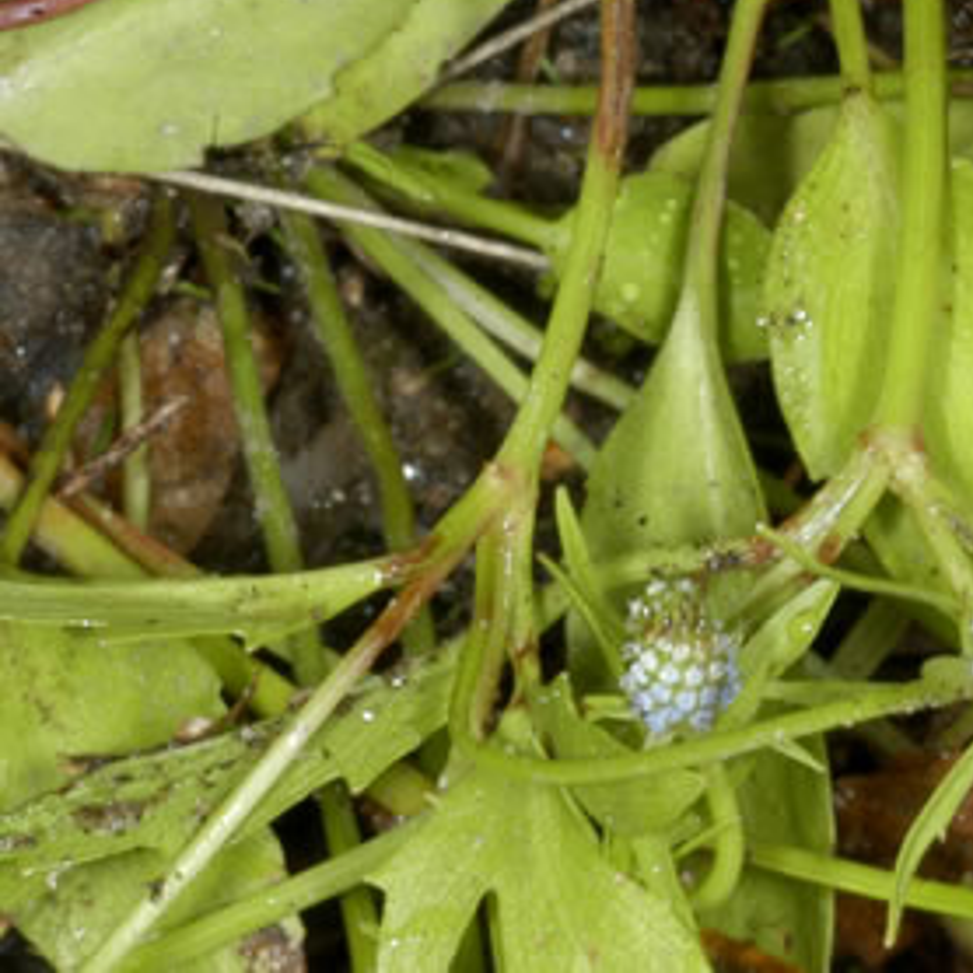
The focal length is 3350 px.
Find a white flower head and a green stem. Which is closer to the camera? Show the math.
White flower head: pixel (677, 659), depth ≈ 14.2 cm
Green stem: pixel (278, 523), depth ≈ 17.3 cm
Comparison: 14.2 < 17.3
Closer to the camera: white flower head
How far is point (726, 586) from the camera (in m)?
0.153
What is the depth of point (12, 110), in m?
0.159
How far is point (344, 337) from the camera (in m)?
0.175
